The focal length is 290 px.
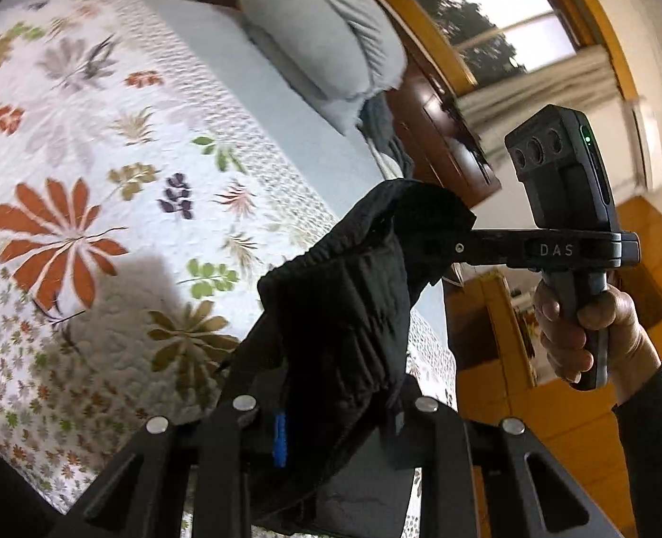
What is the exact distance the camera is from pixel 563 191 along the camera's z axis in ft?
0.47

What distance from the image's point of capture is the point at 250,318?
0.41m

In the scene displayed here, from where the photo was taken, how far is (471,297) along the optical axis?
91.33 inches

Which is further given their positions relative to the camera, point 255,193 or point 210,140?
point 255,193

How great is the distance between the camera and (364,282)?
0.09 meters

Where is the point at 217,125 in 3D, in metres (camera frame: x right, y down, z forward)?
(-0.238, -0.301, 0.526)

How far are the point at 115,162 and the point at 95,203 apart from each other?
0.254 ft

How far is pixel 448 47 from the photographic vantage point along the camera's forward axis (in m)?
1.40

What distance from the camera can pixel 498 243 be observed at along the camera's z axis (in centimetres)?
12.9

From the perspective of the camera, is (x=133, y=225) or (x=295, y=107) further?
(x=295, y=107)

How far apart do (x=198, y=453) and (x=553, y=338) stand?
222 millimetres

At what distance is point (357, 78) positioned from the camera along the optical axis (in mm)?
895

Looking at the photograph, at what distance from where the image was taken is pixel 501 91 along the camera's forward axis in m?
1.36

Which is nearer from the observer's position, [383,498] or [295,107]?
[383,498]

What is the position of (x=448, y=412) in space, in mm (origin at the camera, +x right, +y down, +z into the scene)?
(34, 41, 72)

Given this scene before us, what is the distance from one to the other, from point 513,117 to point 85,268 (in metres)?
2.09

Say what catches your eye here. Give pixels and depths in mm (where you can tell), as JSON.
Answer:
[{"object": "grey pillow", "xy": [318, 37], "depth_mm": 793}, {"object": "black pants", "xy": [347, 310], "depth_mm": 91}, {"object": "floral quilt", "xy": [95, 166]}, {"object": "dark wooden headboard", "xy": [432, 122], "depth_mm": 1651}]

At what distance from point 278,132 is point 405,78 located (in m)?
1.30
